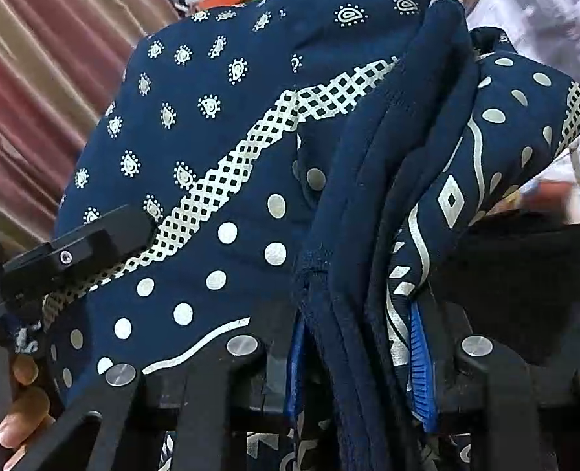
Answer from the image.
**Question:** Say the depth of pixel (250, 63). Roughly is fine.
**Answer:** 14 centimetres

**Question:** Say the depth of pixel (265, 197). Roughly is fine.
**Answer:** 14 centimetres

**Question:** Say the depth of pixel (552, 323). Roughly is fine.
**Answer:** 22 centimetres

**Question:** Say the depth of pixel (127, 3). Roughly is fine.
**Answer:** 137 centimetres

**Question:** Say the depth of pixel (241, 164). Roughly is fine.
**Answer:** 14 centimetres

